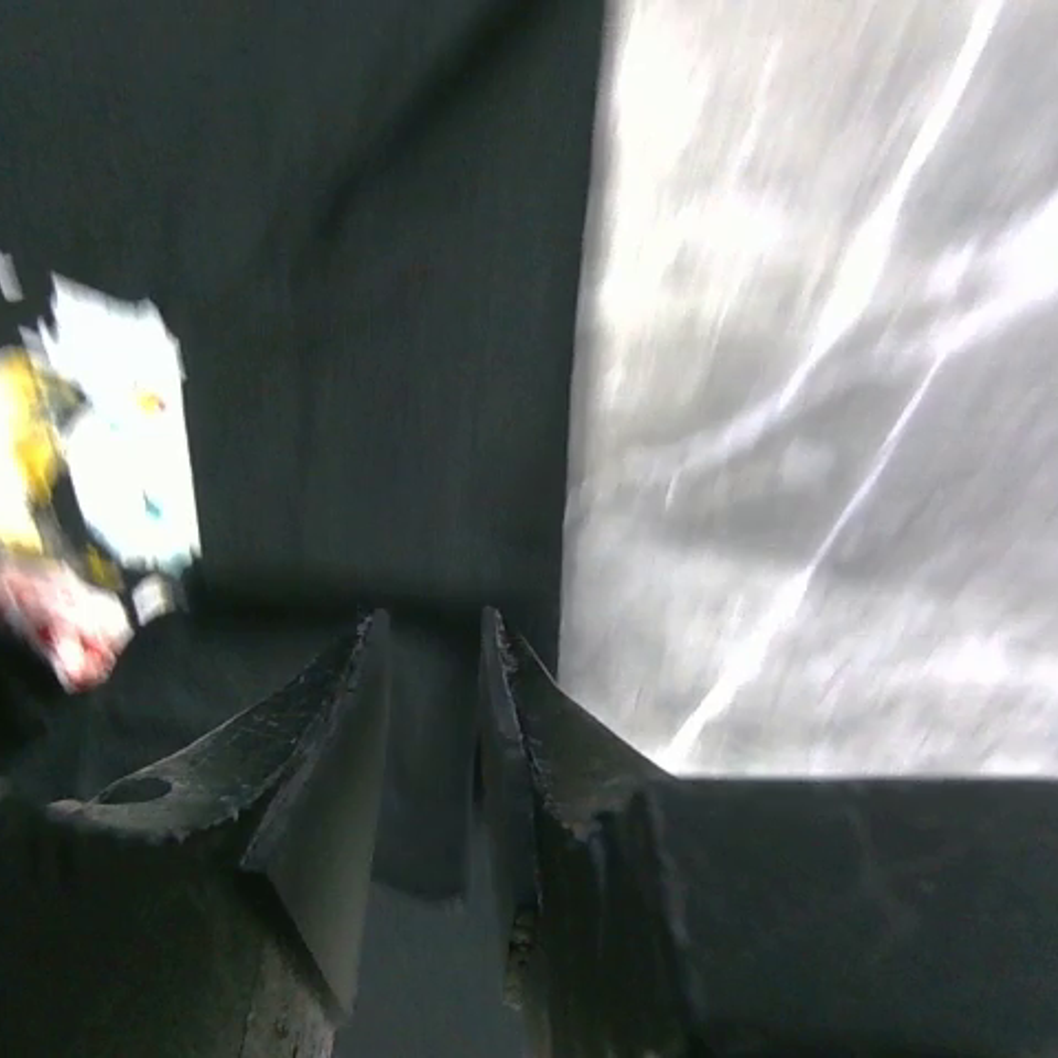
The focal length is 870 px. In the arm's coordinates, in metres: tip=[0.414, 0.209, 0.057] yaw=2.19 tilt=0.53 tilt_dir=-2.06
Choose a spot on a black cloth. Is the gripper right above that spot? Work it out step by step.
Black cloth: at (340, 186)
Going straight down, the gripper lands at: (482, 548)
Error right in the image ≈ -0.026 m
Error up in the image ≈ 0.070 m
Image right, in the arm's axes = (cos(yaw), sin(yaw)) = (cos(2.19), sin(2.19)) = (-0.580, 0.814)
Image up, in the arm's axes = (-sin(yaw), cos(yaw)) = (-0.814, -0.580)
Move = error right × image right + error up × image up = -0.026 × (-0.580, 0.814) + 0.070 × (-0.814, -0.580) = (-0.042, -0.062) m
New position = tip + move = (0.414, 0.209) + (-0.042, -0.062) = (0.372, 0.147) m
Distance to move = √((-0.042)² + (-0.062)²) = 0.075 m
Lined up (within 0.02 m)? 0.075 ≥ 0.02, so no
